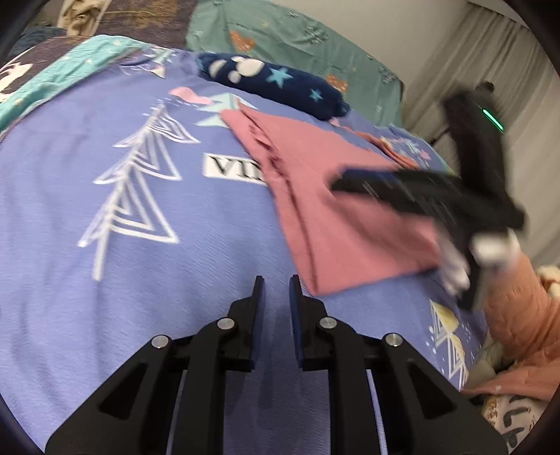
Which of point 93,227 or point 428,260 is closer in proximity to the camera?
point 93,227

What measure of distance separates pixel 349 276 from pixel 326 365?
10.5 centimetres

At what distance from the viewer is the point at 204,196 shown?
15.7 cm

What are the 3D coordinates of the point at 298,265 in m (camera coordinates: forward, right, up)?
(0.150, 0.015, -0.026)

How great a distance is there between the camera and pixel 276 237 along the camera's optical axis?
15.9 cm

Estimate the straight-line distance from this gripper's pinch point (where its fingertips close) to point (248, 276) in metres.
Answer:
0.019

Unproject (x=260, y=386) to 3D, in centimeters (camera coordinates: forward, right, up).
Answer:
(9.0, -0.9, -8.3)

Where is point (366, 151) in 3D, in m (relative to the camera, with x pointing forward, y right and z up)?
(0.421, 0.193, 0.168)

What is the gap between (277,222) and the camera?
16.9 cm

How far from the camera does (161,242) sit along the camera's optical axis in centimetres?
12.0

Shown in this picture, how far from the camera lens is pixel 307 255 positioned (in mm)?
157

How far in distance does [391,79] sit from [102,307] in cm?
170.1

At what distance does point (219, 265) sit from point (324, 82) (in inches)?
17.78

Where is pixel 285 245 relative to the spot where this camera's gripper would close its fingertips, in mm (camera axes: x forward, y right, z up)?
(28, 5, 22)

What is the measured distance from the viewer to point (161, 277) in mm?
106

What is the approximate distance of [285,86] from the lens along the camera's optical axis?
0.393m

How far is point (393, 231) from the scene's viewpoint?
0.754 ft

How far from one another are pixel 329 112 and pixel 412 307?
40.8 centimetres

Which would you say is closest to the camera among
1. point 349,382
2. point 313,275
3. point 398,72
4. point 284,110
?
point 349,382

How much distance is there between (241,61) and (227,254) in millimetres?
494

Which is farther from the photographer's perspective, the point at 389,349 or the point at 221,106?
the point at 221,106

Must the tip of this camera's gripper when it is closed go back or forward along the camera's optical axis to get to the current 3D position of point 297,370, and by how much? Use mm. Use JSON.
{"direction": "back", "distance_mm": 27}

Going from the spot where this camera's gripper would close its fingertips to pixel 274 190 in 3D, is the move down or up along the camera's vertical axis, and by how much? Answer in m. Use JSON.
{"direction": "up", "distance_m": 0.068}

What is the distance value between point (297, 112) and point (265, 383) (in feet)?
1.448

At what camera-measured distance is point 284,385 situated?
95mm

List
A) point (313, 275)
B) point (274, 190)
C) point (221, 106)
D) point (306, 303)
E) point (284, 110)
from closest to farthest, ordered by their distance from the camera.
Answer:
point (306, 303) < point (313, 275) < point (274, 190) < point (221, 106) < point (284, 110)

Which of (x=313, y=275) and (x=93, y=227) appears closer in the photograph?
(x=93, y=227)
